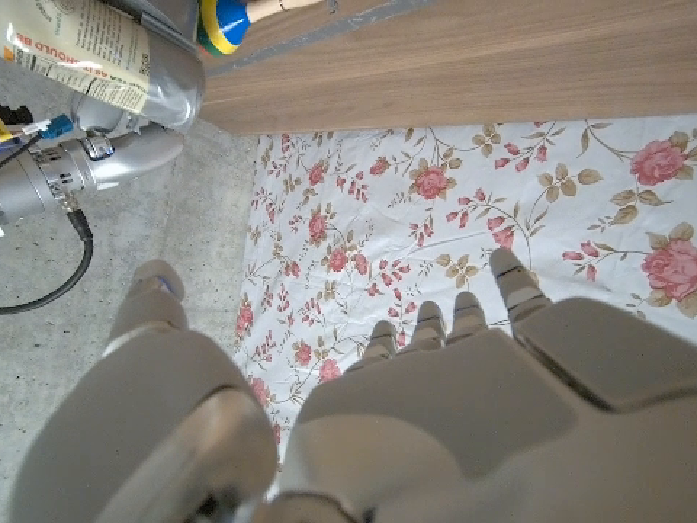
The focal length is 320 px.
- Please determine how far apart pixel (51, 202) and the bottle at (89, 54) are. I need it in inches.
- About 5.9 inches
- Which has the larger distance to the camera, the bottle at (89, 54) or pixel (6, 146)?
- Pixel (6, 146)
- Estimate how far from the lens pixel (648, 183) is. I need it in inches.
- About 16.4 inches
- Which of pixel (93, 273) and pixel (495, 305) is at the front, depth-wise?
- Pixel (495, 305)
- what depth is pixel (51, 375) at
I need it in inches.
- About 27.9 inches
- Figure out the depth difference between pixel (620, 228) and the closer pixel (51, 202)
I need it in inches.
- About 5.3 inches
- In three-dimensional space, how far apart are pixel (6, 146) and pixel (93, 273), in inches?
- About 22.8 inches
